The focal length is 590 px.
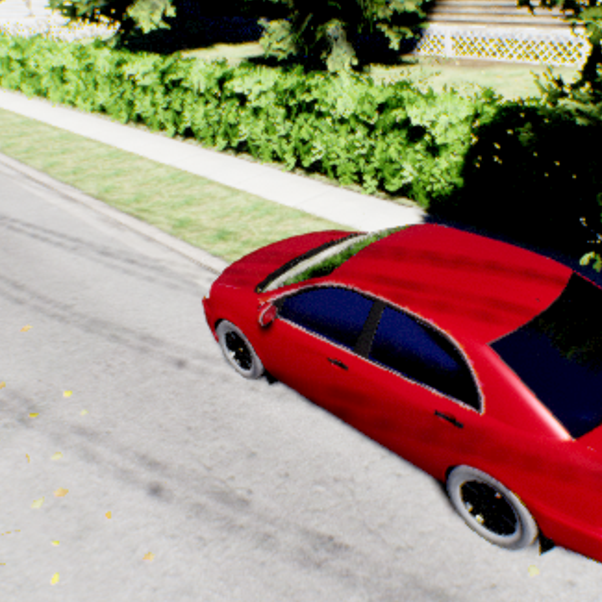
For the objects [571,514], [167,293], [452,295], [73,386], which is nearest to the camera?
[571,514]

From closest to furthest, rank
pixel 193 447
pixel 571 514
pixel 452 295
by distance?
pixel 571 514 → pixel 452 295 → pixel 193 447

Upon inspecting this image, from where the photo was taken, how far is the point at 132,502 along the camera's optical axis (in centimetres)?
518

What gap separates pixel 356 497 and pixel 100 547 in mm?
2079

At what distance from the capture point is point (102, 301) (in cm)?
821

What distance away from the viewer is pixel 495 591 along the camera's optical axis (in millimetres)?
4175

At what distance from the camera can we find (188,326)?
7455 mm

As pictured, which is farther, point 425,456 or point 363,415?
point 363,415

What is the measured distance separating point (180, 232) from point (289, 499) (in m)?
5.69

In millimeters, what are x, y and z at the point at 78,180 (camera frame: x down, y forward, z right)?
(-2504, 12361, -4574)

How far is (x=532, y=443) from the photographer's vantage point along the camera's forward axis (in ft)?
12.6

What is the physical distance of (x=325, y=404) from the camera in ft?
18.0

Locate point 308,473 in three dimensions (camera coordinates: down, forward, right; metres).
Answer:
(1.51, 5.26, 0.07)

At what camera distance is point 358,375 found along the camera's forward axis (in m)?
4.83

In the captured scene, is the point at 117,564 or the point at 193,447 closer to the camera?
the point at 117,564

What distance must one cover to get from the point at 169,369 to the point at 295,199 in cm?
471

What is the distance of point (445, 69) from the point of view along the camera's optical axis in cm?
1910

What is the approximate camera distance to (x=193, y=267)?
882 centimetres

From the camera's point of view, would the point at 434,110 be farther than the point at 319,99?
No

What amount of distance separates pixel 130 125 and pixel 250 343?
11965 millimetres

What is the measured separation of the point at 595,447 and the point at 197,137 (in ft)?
38.9

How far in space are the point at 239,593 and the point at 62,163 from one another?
11.6 metres

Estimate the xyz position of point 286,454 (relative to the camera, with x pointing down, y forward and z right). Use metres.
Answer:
(1.40, 5.47, -0.13)
